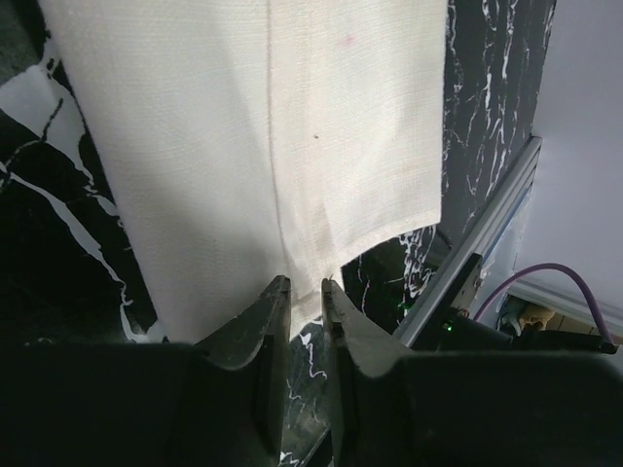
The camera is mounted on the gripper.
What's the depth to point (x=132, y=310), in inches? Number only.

4.6

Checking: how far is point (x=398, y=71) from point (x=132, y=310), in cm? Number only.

14.1

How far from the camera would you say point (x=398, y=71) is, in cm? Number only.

16.5

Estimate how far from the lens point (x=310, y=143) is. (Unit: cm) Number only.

14.3

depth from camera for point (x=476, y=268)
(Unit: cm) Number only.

41.5

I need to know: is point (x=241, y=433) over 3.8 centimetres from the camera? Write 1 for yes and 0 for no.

1

